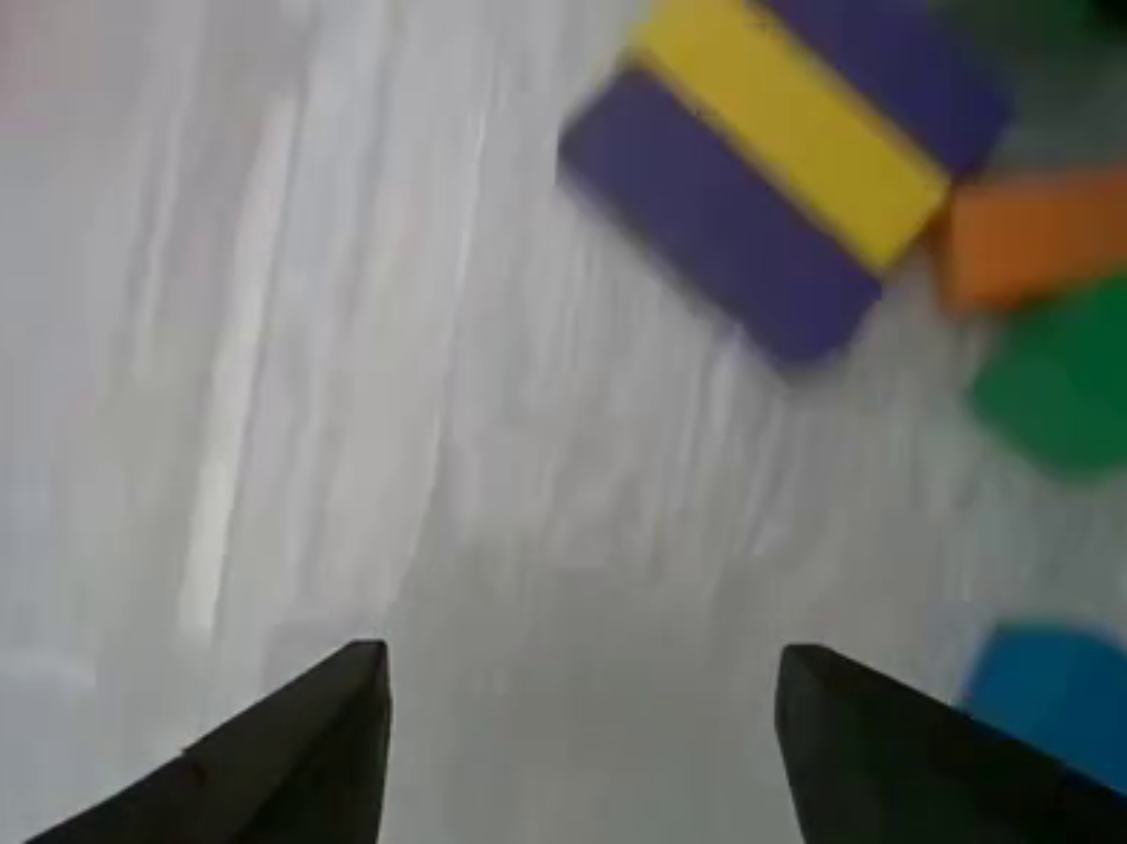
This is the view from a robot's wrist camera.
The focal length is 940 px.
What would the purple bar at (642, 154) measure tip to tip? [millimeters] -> 75 mm
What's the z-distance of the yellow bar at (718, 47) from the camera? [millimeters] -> 204 mm
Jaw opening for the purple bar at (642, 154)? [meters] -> 0.026 m
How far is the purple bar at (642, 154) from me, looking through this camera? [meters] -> 0.203 m
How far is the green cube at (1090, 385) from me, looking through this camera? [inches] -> 7.3 in
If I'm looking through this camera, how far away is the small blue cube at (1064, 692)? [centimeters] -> 18.4 cm
